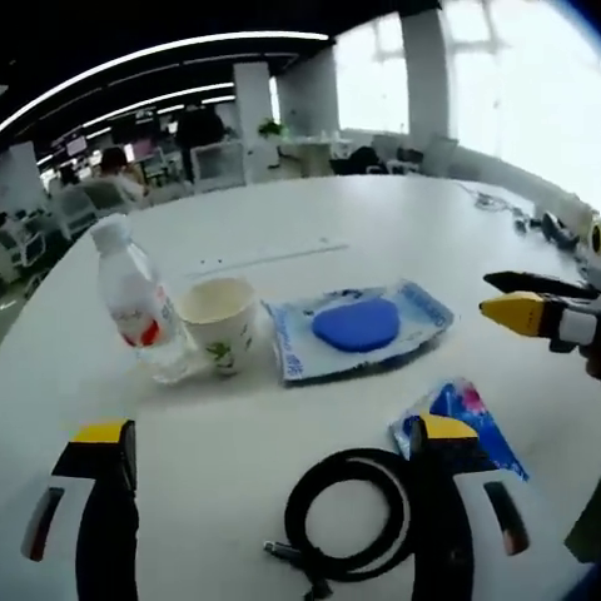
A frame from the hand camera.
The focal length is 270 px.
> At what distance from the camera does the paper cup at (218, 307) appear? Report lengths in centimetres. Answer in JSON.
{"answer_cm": 25.0}
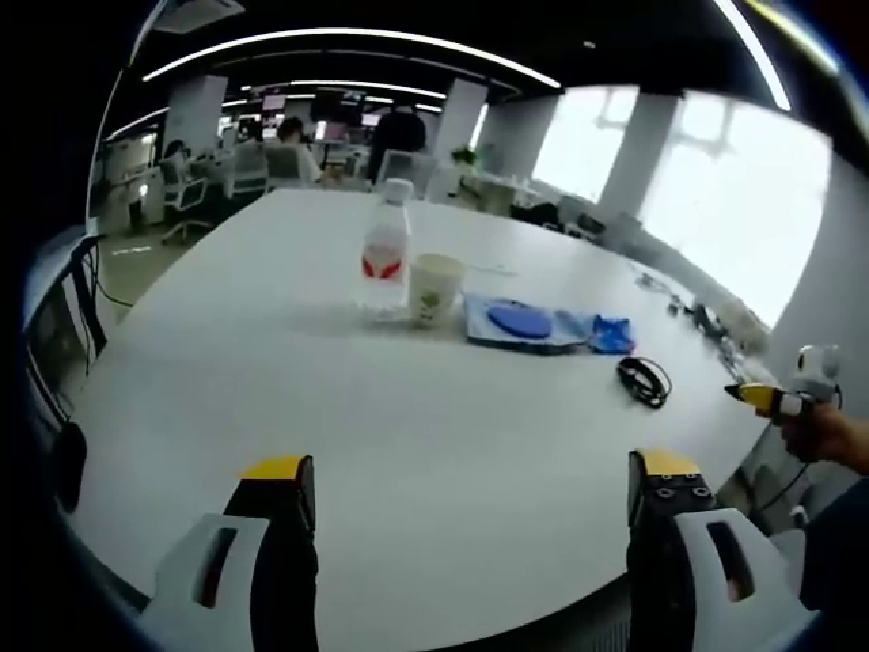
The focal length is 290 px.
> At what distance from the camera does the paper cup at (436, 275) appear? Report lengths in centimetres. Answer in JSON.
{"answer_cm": 33.2}
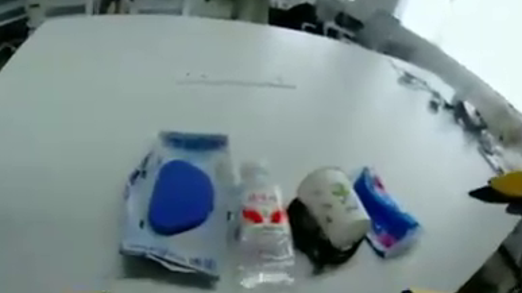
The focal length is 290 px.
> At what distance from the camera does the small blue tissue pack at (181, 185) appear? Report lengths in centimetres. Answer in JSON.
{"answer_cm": 34.4}
